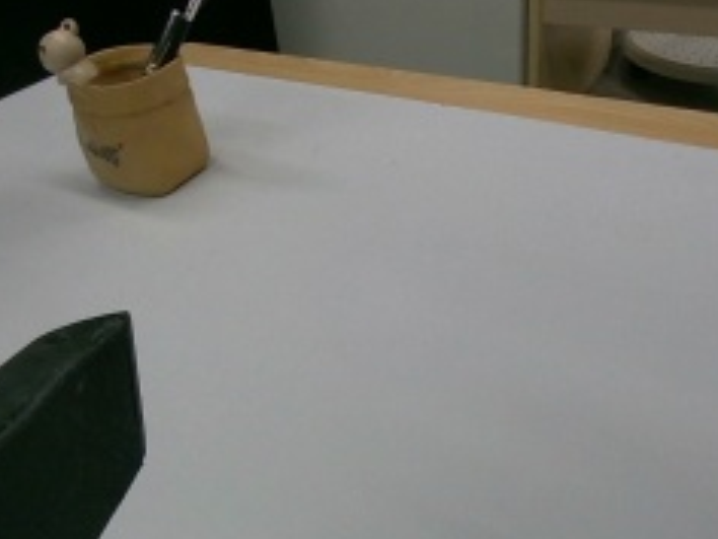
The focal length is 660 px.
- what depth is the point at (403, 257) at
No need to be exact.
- 352 millimeters.
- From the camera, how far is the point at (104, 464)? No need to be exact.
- 79 millimeters.
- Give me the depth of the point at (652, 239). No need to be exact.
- 337 millimeters.
